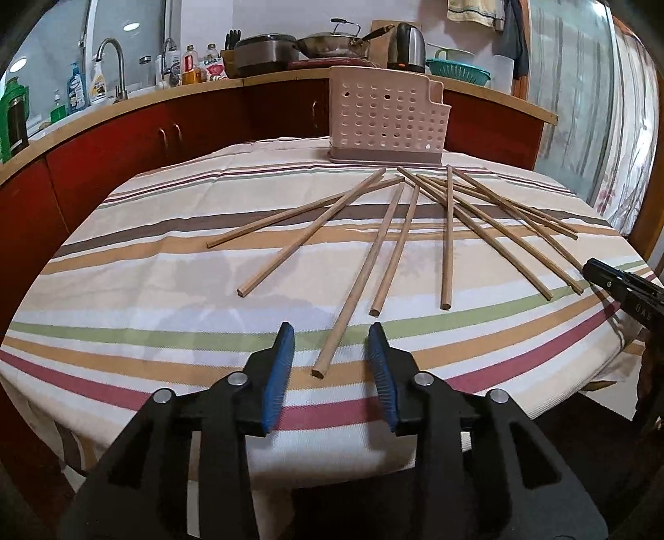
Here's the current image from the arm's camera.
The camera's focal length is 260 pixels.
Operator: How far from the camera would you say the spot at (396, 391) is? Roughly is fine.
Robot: 3 in.
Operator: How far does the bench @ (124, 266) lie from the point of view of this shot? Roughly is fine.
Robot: 7 in.
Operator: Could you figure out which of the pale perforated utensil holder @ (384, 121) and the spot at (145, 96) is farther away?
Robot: The spot at (145, 96).
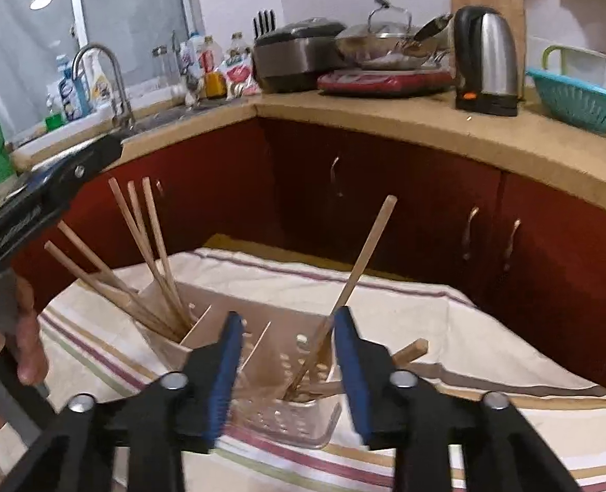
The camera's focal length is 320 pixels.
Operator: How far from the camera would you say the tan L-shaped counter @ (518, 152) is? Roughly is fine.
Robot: 14 in.
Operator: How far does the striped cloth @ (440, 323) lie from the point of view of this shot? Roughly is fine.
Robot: 15 in.
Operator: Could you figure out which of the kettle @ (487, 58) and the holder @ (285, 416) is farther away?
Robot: The kettle.
